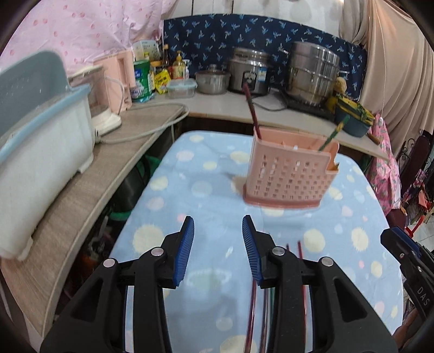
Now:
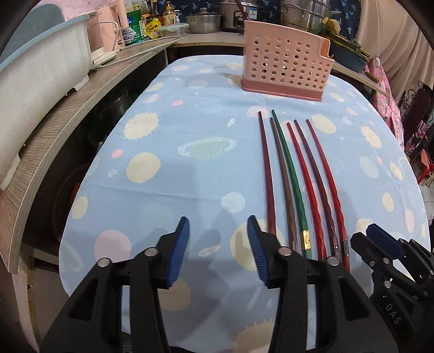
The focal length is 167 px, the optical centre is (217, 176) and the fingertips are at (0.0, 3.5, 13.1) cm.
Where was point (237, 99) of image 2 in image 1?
[237, 220]
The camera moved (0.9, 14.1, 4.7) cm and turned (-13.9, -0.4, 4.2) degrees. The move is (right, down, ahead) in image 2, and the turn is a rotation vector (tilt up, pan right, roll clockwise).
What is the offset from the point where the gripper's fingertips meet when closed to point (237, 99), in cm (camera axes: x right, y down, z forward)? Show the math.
Match in image 1: (237, 220)
Lens distortion: too large to triangulate
Depth: about 28.1 cm
Right of the camera: about 3.6 cm
Down from the camera: about -14.0 cm
Offset = (right, down, depth) - fingertips = (3.6, -14.0, 28.1) - (0.0, 3.5, 13.1) = (3.6, -17.5, 15.0) cm
Between the fingers? no
